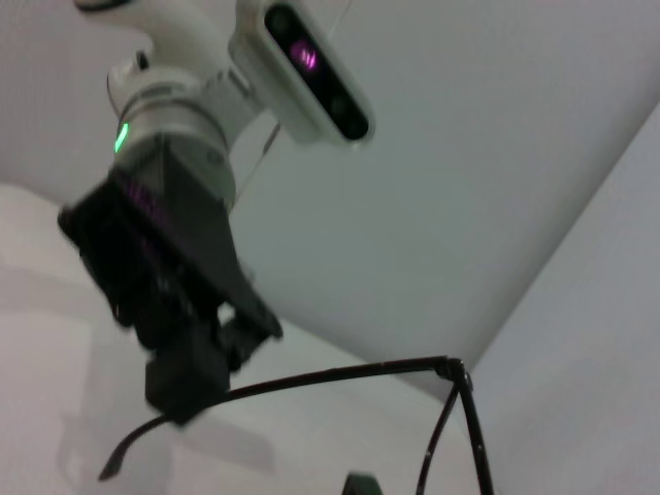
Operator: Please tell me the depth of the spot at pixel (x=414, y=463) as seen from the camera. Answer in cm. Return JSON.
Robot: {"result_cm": 66.2}
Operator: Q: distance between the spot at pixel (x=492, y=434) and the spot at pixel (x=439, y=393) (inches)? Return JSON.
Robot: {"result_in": 4.4}
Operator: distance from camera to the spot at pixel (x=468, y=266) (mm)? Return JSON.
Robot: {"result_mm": 825}
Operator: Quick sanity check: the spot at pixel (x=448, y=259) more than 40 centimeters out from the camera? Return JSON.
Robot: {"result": true}
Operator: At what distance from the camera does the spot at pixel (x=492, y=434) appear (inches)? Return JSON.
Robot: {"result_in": 32.0}
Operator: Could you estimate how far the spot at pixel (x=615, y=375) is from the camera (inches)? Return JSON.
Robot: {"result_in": 26.2}
